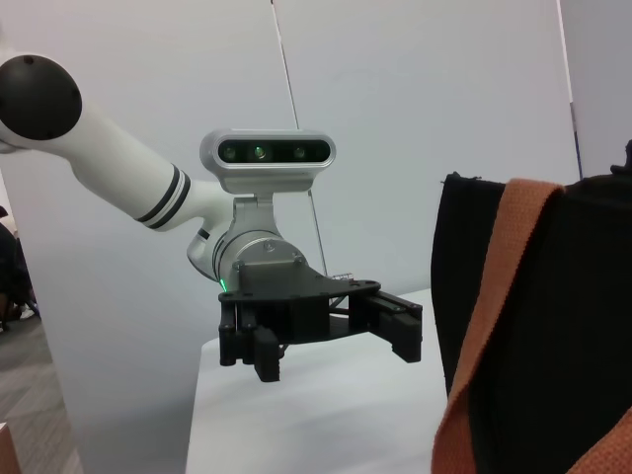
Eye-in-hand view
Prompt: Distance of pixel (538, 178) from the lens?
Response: 0.928 metres

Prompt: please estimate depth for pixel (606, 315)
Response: 0.243 metres

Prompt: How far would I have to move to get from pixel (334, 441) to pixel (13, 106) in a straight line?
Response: 0.361 metres

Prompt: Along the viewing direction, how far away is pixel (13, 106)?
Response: 0.448 metres

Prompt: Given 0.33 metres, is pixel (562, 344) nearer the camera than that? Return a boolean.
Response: true

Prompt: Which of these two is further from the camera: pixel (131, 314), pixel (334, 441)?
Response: pixel (131, 314)

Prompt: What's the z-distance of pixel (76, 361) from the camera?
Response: 0.850 metres

